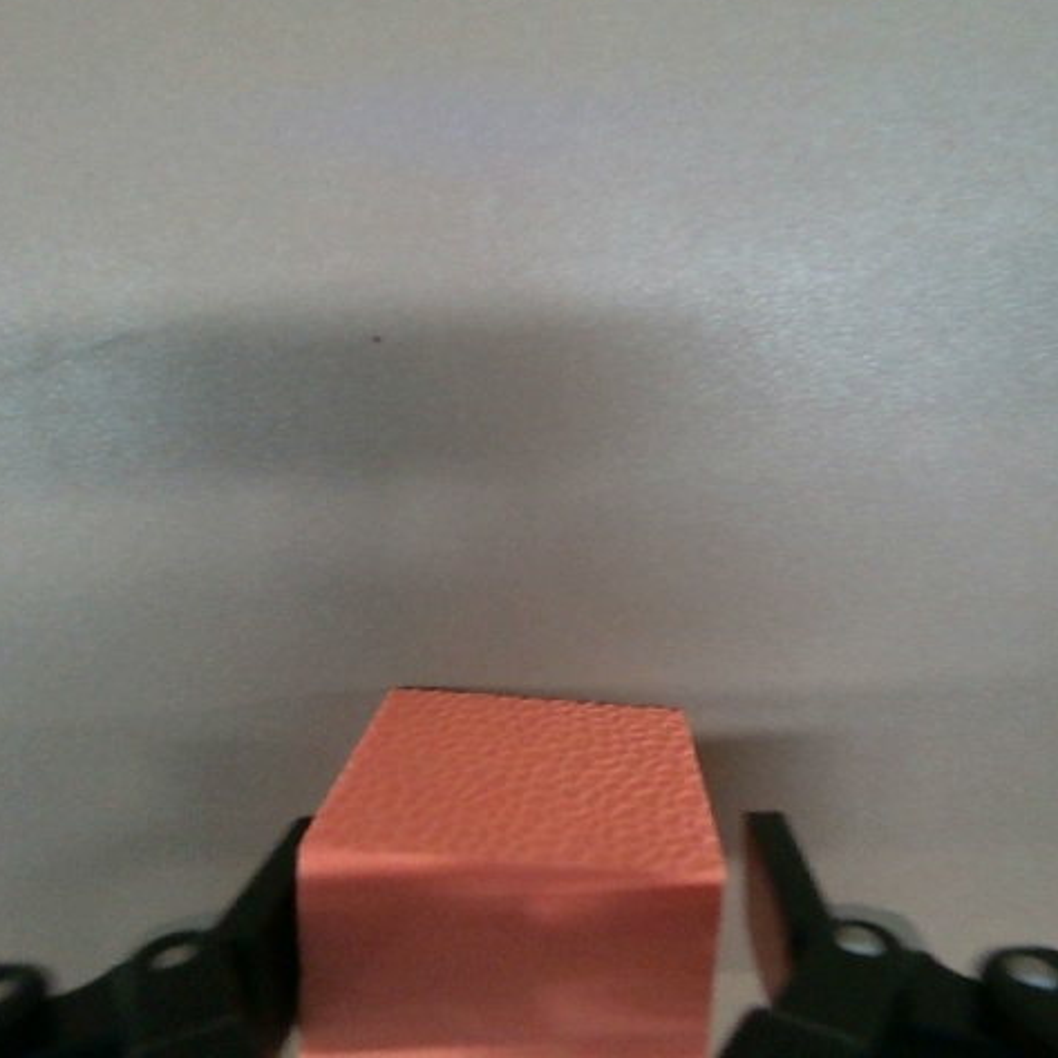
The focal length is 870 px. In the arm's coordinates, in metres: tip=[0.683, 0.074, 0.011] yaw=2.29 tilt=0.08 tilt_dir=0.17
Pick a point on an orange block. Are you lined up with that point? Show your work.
Orange block: pixel (513, 862)
Going straight down, the gripper lands at: (543, 839)
Gap right in the picture ≈ 0.001 m
Gap up in the picture ≈ 0.019 m (measured parallel to the ground, though from here the point appears below the landing spot)
Picture right, in the arm's axes = (cos(yaw), sin(yaw)) = (cos(2.29), sin(2.29)) = (-0.659, 0.752)
Picture up, in the arm's axes = (-sin(yaw), cos(yaw)) = (-0.752, -0.659)
Move = gap right · picture right + gap up · picture up = 0.001 · (-0.659, 0.752) + 0.019 · (-0.752, -0.659) = (-0.015, -0.012) m
Target = tip + move = (0.683, 0.074) + (-0.015, -0.012) = (0.668, 0.062) m
Distance to move = √((-0.015)² + (-0.012)²) = 0.019 m
Lined up (within 0.02 m)? 0.019 < 0.02, so yes
